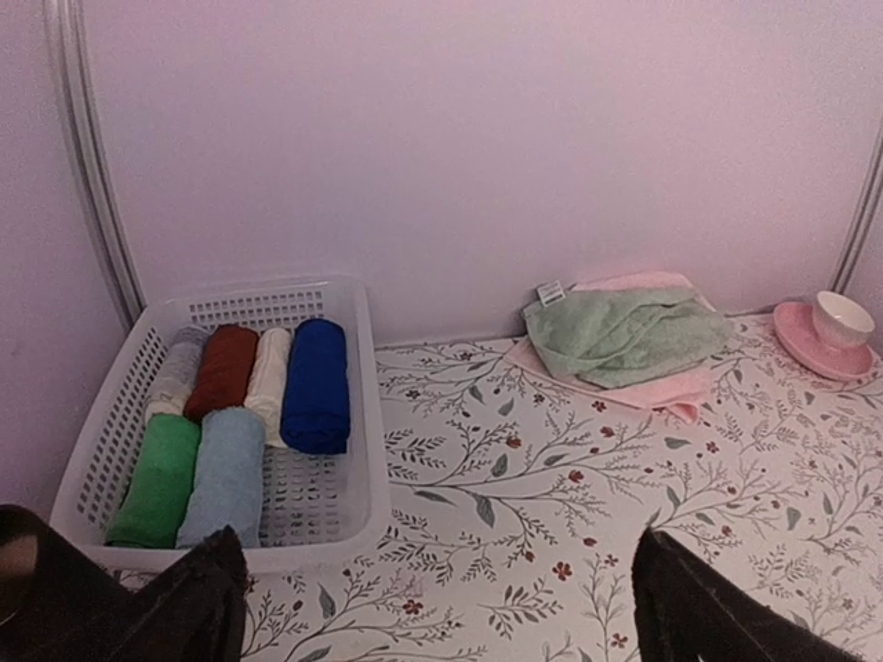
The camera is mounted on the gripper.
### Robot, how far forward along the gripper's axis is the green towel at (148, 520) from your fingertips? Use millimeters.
137

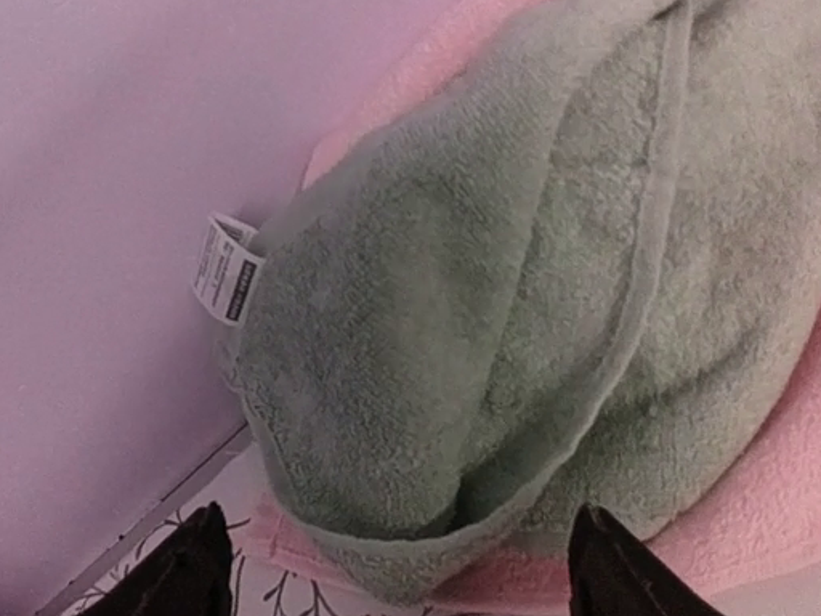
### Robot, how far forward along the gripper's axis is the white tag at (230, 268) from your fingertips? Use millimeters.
82

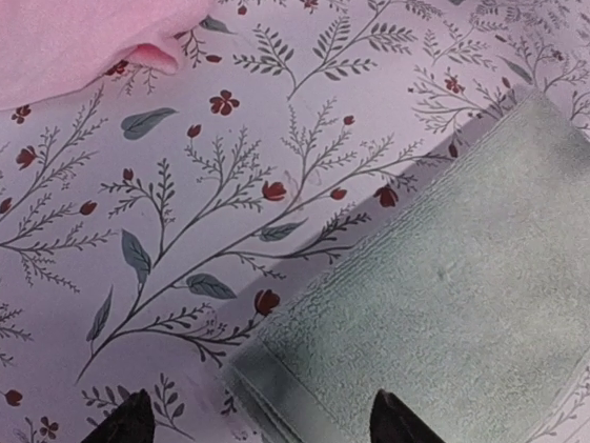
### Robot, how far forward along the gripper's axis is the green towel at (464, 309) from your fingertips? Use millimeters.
46

